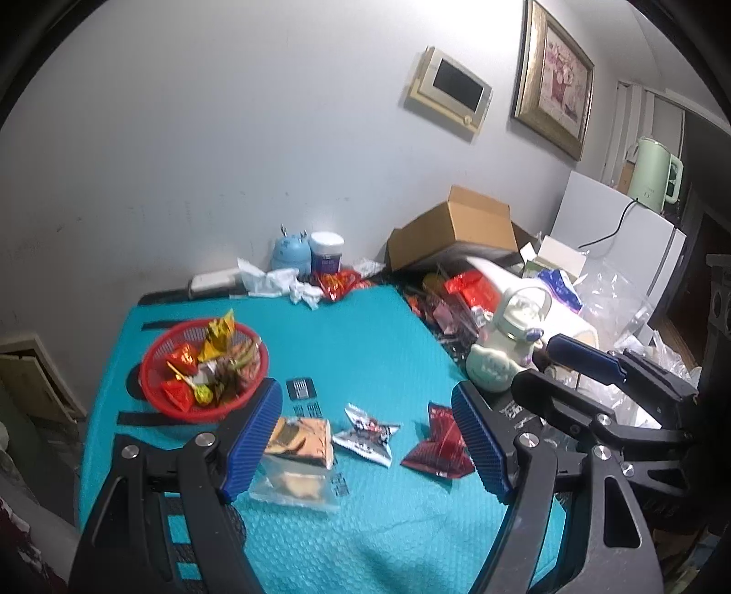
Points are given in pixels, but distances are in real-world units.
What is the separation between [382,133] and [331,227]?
0.820 ft

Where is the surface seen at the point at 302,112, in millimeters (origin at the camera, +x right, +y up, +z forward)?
(-122, 390, 447)

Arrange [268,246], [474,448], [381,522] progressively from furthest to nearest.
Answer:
1. [268,246]
2. [381,522]
3. [474,448]

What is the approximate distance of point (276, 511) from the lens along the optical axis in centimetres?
23.3

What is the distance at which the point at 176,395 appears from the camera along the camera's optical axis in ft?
0.974

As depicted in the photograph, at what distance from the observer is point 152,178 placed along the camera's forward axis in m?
0.389

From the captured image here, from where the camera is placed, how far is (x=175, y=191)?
1.406 feet

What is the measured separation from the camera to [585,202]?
70.6 cm

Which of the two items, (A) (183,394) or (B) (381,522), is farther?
(A) (183,394)

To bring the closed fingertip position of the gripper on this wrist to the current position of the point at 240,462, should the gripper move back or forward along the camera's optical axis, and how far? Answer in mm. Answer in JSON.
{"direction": "back", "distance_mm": 61}

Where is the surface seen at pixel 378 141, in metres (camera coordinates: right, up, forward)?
(0.033, 0.373, 0.547)

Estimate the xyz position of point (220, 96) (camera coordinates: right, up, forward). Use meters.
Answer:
(-0.268, 0.397, 0.359)

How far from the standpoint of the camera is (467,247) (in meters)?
0.552

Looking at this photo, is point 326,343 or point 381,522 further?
point 326,343

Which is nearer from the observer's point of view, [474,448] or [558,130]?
[474,448]

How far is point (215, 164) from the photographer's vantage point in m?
0.439

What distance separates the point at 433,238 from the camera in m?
0.557

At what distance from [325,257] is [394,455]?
1.380 feet

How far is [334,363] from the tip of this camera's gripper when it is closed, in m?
0.311

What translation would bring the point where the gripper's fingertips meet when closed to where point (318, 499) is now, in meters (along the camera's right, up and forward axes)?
(-0.045, -0.155, 0.099)

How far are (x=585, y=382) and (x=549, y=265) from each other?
36.8 centimetres

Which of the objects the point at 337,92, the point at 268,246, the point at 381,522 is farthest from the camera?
the point at 268,246

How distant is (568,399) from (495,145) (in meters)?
0.826

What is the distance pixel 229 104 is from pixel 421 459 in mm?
656

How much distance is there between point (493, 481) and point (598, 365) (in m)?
0.124

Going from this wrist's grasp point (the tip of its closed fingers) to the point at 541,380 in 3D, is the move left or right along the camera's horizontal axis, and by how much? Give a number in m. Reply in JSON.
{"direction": "right", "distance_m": 0.080}

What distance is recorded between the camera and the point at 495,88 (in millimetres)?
538
